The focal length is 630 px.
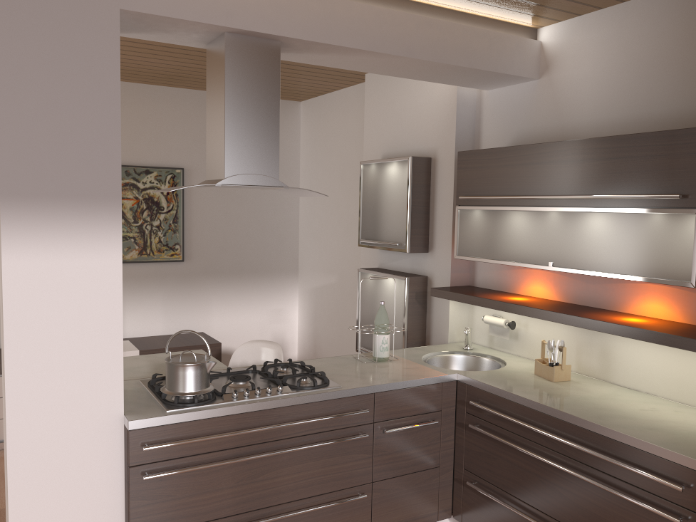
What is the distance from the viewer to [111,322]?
2.39 m

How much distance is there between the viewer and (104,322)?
7.80ft

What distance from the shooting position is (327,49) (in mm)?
2846

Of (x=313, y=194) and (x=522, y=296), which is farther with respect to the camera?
(x=522, y=296)

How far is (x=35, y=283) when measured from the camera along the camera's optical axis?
225cm

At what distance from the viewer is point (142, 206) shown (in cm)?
525

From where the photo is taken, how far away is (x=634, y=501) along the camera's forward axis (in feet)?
7.47

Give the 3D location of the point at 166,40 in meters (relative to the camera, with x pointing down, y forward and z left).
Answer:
(-0.96, 2.76, 0.79)

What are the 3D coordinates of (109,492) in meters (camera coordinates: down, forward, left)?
(0.89, 2.44, 0.92)

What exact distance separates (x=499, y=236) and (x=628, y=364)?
2.82 feet

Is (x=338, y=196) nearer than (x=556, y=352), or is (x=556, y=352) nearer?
(x=556, y=352)

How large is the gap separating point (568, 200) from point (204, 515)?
207 cm

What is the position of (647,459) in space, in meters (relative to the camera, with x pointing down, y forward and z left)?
(0.71, 2.27, -1.08)

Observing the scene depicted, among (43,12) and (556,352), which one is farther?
(556,352)

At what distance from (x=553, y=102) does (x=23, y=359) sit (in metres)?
2.74

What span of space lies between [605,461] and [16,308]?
225 centimetres

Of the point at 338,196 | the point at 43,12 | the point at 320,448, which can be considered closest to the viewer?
the point at 43,12

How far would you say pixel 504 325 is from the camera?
3538mm

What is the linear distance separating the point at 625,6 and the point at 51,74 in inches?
97.9

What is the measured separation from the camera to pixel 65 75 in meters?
2.24

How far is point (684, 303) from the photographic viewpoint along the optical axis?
271cm

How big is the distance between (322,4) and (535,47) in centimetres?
128

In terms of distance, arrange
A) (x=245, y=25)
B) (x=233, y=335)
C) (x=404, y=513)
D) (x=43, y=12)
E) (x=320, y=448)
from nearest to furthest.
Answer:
(x=43, y=12), (x=245, y=25), (x=320, y=448), (x=404, y=513), (x=233, y=335)
